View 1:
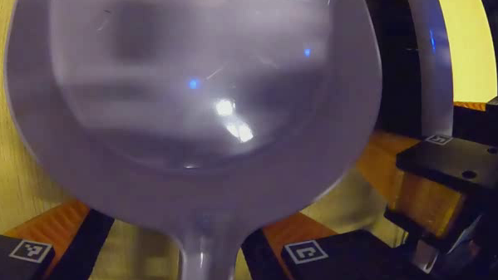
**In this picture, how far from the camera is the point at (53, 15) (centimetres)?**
Roughly 10.9 centimetres.

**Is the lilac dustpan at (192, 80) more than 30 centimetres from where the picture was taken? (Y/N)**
N.

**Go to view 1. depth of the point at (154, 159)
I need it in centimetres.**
Roughly 14.3 centimetres.

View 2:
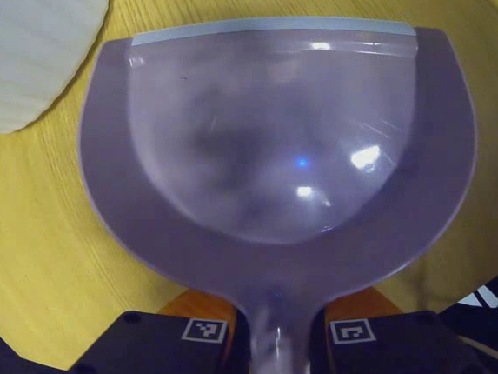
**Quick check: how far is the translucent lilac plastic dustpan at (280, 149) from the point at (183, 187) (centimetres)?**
Roughly 5.9 centimetres.

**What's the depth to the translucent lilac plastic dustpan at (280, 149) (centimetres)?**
Roughly 14.9 centimetres.

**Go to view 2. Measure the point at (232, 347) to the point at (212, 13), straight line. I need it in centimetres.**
Roughly 22.1 centimetres.

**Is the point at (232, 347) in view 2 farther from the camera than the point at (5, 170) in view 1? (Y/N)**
N.

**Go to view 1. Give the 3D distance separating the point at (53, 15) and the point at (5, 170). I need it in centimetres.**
Roughly 13.5 centimetres.

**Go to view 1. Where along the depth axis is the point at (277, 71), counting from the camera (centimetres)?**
Roughly 15.6 centimetres.

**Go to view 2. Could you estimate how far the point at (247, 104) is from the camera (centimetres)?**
Roughly 14.8 centimetres.

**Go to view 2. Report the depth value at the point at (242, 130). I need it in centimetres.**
Roughly 15.0 centimetres.

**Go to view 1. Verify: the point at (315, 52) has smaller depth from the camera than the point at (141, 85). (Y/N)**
N.

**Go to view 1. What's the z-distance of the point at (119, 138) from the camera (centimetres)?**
Roughly 13.6 centimetres.

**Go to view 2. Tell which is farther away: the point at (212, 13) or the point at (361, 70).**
The point at (212, 13).

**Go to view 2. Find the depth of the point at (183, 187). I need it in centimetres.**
Roughly 15.3 centimetres.

